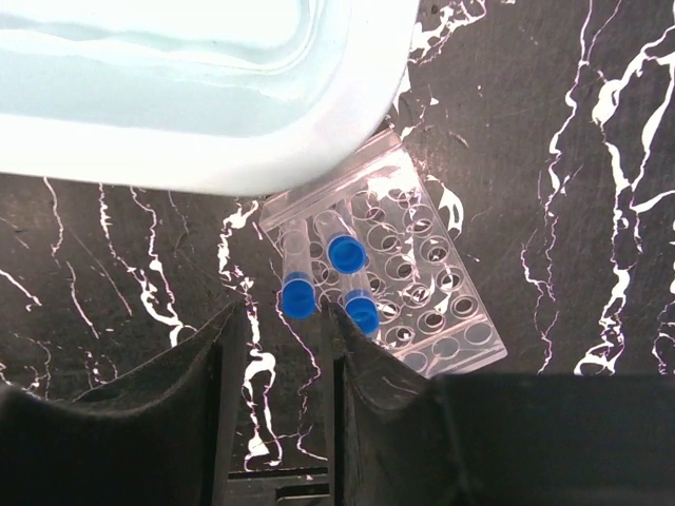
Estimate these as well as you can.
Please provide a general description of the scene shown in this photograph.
A clear plastic rack with round holes stands on a dark, veined surface and holds three clear tubes with blue caps. A white-rimmed container, pale blue-green inside, occupies the upper left. Two black gripper fingers extend into view from the bottom edge.

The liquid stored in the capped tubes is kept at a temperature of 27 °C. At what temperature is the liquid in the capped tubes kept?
27 °C

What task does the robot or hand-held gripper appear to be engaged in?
Handling capped tubes in a rack

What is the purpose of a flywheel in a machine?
A flywheel stores rotational energy and helps to keep the speed of a machine steady.

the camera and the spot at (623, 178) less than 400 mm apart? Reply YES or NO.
YES

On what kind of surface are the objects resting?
A black marble-patterned surface with white veins

